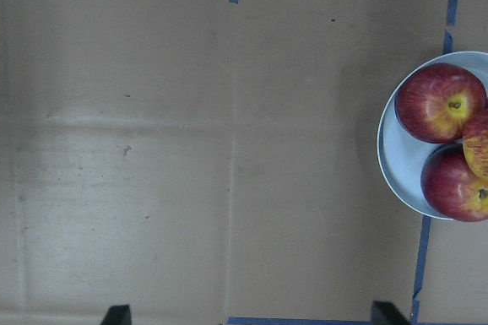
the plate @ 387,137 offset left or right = right by 172 millimetres
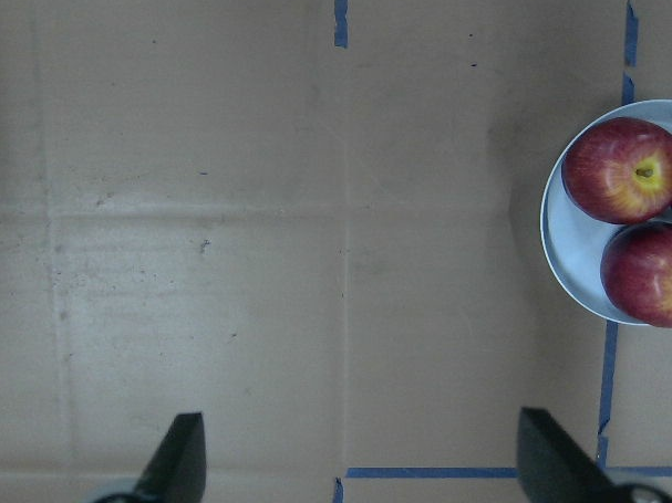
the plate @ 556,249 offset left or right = right by 182 millimetres
